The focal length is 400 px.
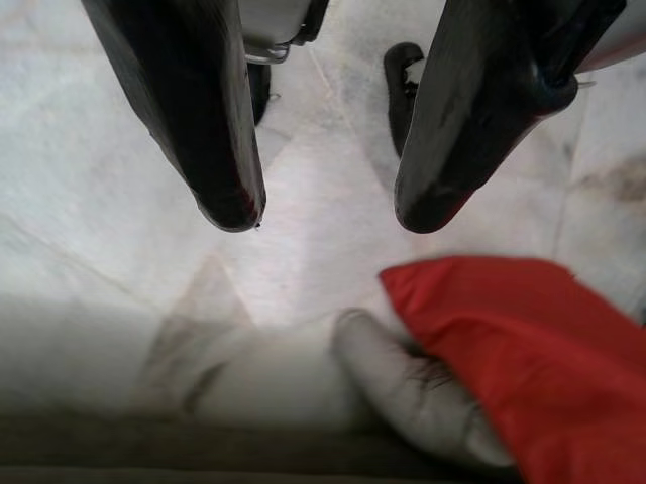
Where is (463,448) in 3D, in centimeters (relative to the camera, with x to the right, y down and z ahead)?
(17.0, 25.7, 49.1)

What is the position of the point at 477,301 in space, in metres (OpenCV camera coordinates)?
(0.208, 0.085, 0.547)

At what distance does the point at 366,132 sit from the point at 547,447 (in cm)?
47.9

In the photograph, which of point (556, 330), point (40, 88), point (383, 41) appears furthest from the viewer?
point (383, 41)

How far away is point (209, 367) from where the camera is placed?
63.4cm

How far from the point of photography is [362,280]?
2.202 feet

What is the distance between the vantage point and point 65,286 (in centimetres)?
57.8

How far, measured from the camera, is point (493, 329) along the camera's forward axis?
0.51m

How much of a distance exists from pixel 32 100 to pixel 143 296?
0.31 metres

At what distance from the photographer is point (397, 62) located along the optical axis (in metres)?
0.60

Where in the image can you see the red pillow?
(515, 353)

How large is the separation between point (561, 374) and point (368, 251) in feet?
1.07

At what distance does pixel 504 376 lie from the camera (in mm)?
457

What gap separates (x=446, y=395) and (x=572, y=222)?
46.9cm

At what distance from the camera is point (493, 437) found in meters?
0.47

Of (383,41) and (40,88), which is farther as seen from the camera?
(383,41)

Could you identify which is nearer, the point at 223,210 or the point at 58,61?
the point at 223,210

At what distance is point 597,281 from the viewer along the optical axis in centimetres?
81.0

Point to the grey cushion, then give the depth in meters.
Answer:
[405, 388], 0.569 meters
